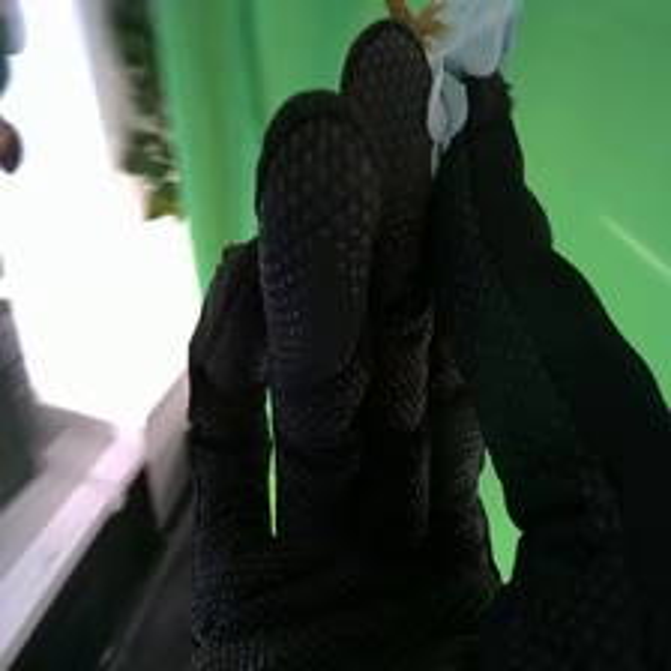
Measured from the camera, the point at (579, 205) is 35.1 cm away.
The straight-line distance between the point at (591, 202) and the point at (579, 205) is 1.0 cm.
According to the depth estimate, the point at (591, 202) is 34.6 cm from the camera.
